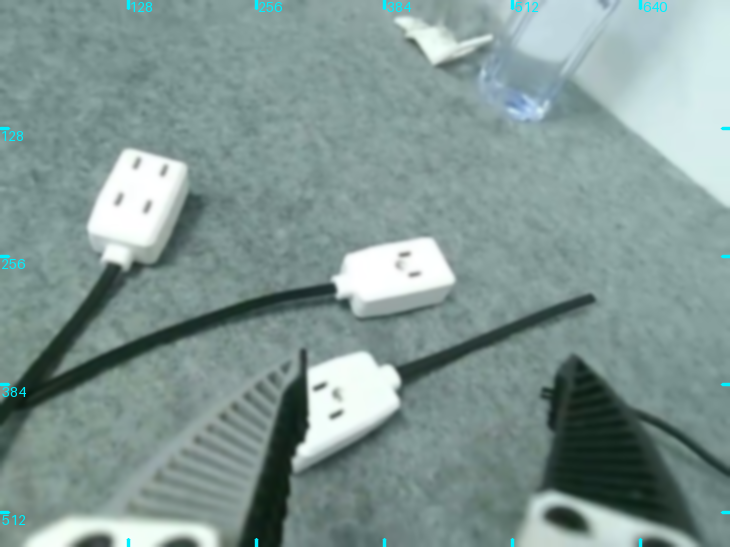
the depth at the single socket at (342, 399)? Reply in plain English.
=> Seen from the camera, the single socket at (342, 399) lies at a depth of 7.4 inches.
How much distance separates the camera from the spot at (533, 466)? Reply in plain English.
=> In camera coordinates, the spot at (533, 466) has a depth of 8.5 inches.
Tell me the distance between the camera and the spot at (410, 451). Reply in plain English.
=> The scene depth at the spot at (410, 451) is 8.0 inches.
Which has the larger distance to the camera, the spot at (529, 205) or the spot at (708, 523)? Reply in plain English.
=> Between the spot at (529, 205) and the spot at (708, 523), the more distant from the lens is the spot at (529, 205).
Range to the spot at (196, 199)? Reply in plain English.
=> The distance between the lens and the spot at (196, 199) is 10.0 inches.
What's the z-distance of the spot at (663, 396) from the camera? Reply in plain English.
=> The spot at (663, 396) sits 10.3 inches from the camera.
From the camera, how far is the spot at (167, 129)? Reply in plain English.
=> The image puts the spot at (167, 129) at a depth of 10.9 inches.
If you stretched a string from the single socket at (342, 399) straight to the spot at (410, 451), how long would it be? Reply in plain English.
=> In the real scene, the single socket at (342, 399) and the spot at (410, 451) are separated by 1.5 inches, point to point.
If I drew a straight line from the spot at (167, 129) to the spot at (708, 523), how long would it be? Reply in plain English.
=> The direct distance between the spot at (167, 129) and the spot at (708, 523) works out to 12.6 inches.
